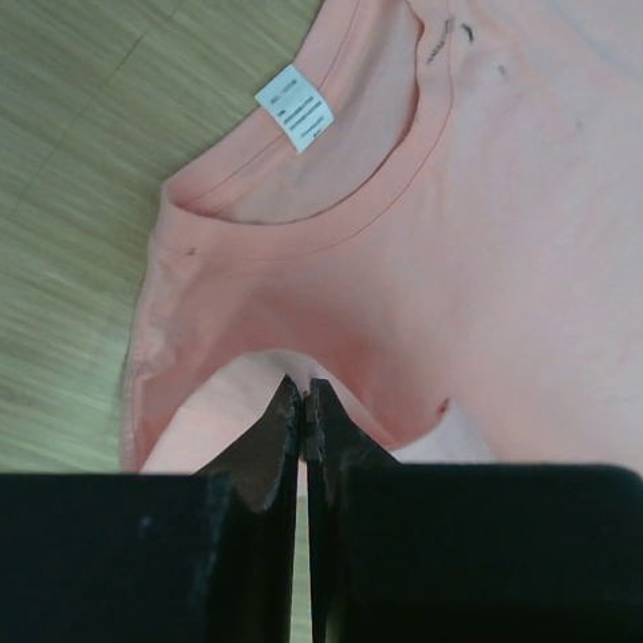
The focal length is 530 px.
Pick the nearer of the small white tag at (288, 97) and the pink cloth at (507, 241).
It looks like the small white tag is nearer.

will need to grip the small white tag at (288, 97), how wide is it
Something like 3.4 centimetres.

